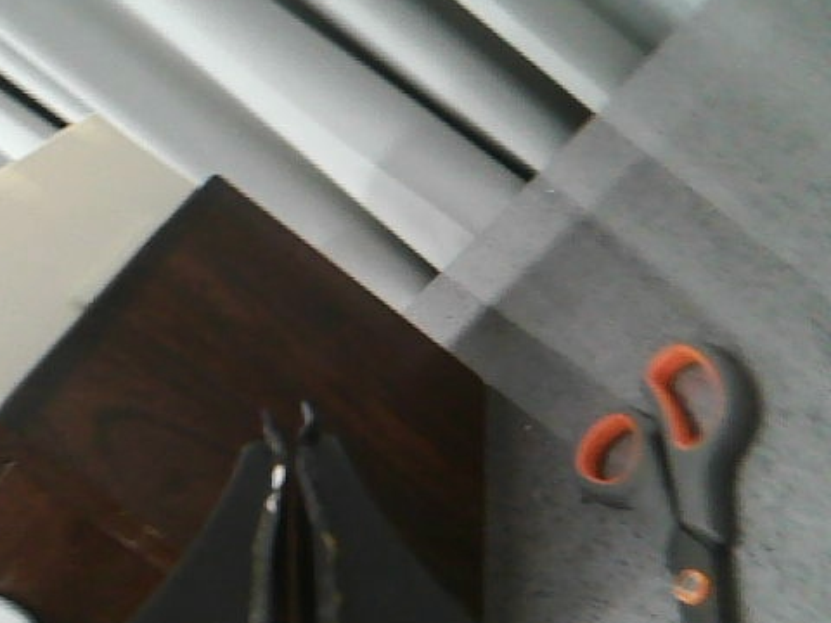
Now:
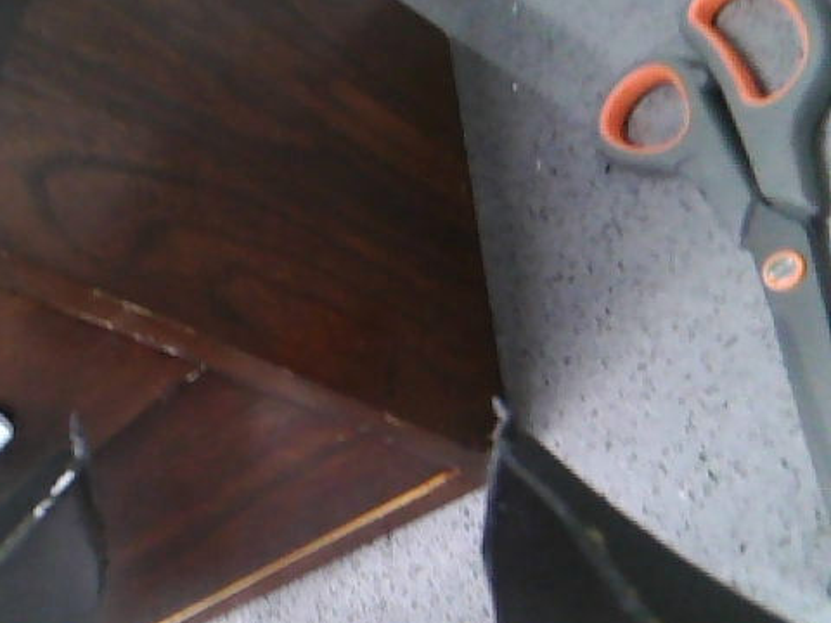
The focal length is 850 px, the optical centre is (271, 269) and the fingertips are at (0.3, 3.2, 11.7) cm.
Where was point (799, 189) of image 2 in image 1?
[708, 519]
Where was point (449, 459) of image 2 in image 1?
out of view
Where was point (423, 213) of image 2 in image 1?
[425, 515]
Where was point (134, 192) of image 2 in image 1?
[174, 447]
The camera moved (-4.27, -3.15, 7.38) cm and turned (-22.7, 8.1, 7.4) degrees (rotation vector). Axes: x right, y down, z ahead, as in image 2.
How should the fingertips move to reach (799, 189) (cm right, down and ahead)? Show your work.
In image 1: (708, 519)
Lens distortion: small
Corrected for the turn = (708, 519) rotated by (22.7, -8.1, -7.4) degrees = (562, 125)
Disparity in x = 562 - 799 = -237 px
Pixels from centre = 562 - 271 = 291 px
Depth = (focal length * move right - pixels from centre * move ahead) / disparity = (850 * (-4.27) - 291 * 7.38) / (-237) = (-3629.5 - 2147.58) / (-237) = -5777.08 / (-237) = 24.4 cm
Right of the camera ~ 15.0 cm
Down from the camera ~ -2.3 cm
Offset = (right, down, depth) - fingertips = (15.0, -2.3, 24.4) - (0.3, 3.2, 11.7) = (14.7, -5.5, 12.7) cm
Is that point where the fingertips would close? no
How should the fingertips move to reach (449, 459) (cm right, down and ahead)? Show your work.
In image 1: out of view, so can't triangulate
Depth ~ 28.8 cm
Right of the camera = (x - centre x) * depth / focal length = (449 - 271) * 28.8 / 850 = 6.0 cm
Down from the camera = (y - centre y) * depth / focal length = (459 - 269) * 28.8 / 850 = 6.4 cm
Offset = (right, down, depth) - fingertips = (6.0, 6.4, 28.8) - (0.3, 3.2, 11.7) = (5.7, 3.2, 17.1) cm
Is that point where the fingertips would close? no
